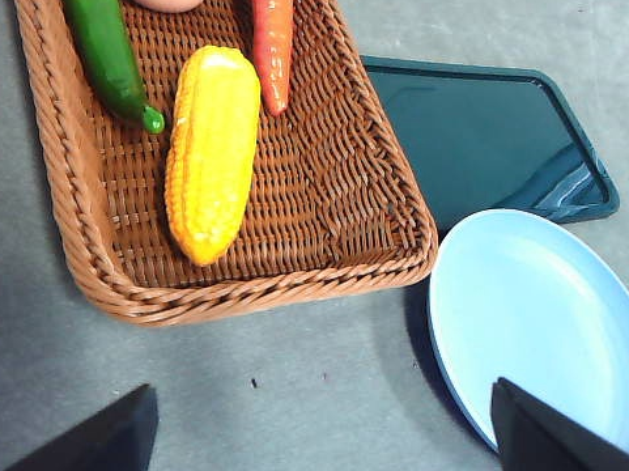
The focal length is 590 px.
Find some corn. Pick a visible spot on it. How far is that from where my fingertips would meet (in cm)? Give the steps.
Where the fingertips would meet: at (331, 397), depth ≈ 12.3 cm
Corn: at (212, 148), depth ≈ 30.8 cm
Forward = object depth - fingertip depth = 30.8 - 12.3 = 18.5 cm
Right of the fingertips ≈ -6.0 cm
Down from the fingertips ≈ -8.5 cm
Distance = √(forward² + right² + down²) = √(18.5² + (-6.0)² + (-8.5)²) = 21.2 cm
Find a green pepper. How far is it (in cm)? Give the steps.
Position in the image: (101, 30)
Edge pixels: (78, 48), (126, 31)
Apparent size = √((126 - 78)² + (48 - 31)²) = 51 px
True size ≈ 2.8 cm
Depth = focal length · true size / apparent size = 590 · 2.8 / 51 = 32.4 cm
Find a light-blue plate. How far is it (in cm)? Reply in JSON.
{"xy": [545, 326], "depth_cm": 43.7}
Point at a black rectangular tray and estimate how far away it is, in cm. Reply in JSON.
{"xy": [488, 138], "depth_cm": 51.0}
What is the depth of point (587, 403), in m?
0.42
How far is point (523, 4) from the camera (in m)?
0.66
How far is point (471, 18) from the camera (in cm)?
59.7
